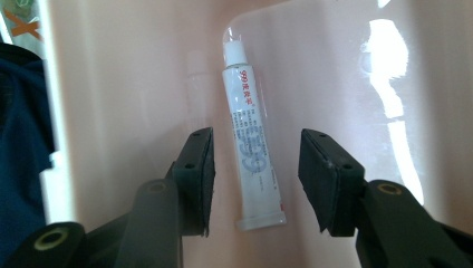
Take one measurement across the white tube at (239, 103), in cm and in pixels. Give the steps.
True span: about 14.3 cm
Edges: (225, 31), (263, 226)
Span in pixels = sqrt((263 - 225)^2 + (226 - 31)^2) = 199 px
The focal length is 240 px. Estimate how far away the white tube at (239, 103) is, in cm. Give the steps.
Distance from the camera = focal length * true span / span in pixels = 240 * 14.3 / 199 = 17.2 cm
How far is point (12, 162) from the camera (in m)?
0.260
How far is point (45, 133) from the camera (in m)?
0.271
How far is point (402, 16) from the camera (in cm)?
14.7
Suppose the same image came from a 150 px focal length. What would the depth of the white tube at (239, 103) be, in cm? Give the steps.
Distance from the camera = focal length * true span / span in pixels = 150 * 14.3 / 199 = 10.8 cm
